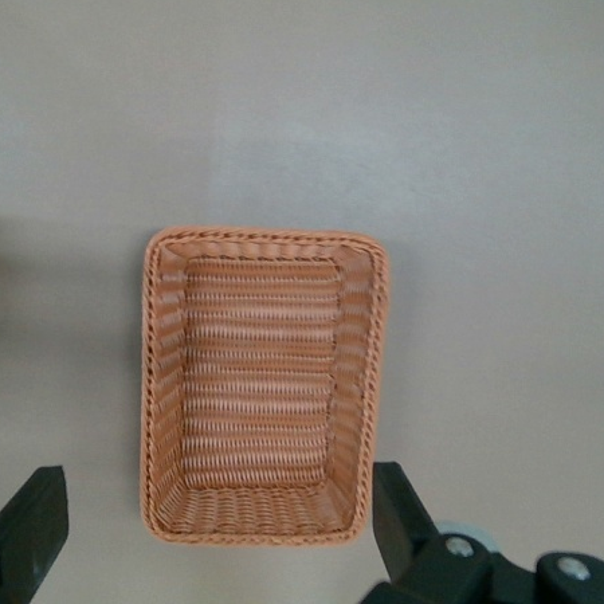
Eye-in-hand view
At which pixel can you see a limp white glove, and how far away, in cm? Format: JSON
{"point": null, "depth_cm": null}
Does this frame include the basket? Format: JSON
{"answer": true}
